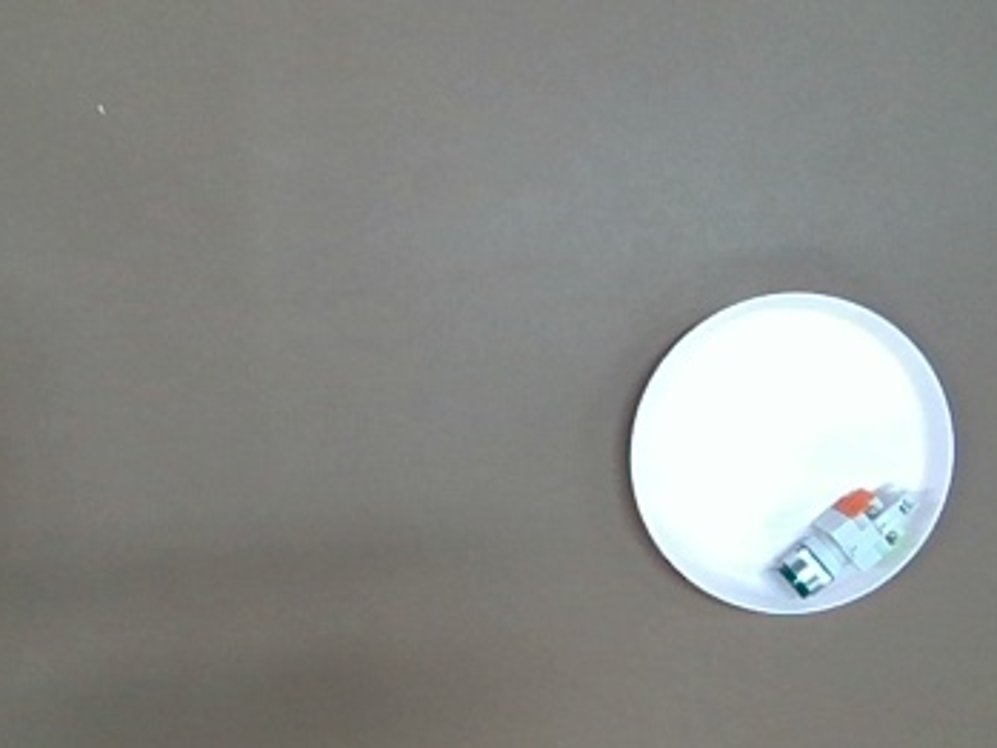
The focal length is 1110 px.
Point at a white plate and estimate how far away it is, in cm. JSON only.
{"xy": [795, 401], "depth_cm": 64.2}
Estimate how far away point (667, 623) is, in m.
0.662
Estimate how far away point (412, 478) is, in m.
0.655
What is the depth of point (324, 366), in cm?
64.9
